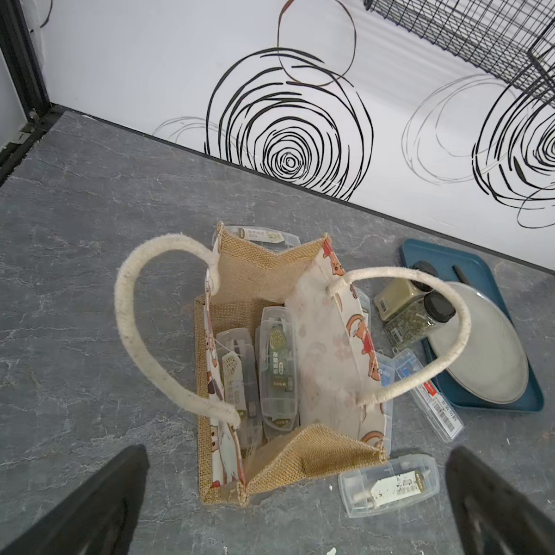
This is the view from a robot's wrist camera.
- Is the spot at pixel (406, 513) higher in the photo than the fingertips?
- No.
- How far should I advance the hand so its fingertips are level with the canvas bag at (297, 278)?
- The forward distance from the fingertips along the gripper's axis to the canvas bag at (297, 278) is 28.6 centimetres.
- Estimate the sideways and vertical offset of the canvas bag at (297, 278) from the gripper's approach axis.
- The in-plane displacement from the gripper axis to the canvas bag at (297, 278) amounts to 0.2 centimetres to the right and 8.6 centimetres down.
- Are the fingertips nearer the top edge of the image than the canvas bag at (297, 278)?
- No.
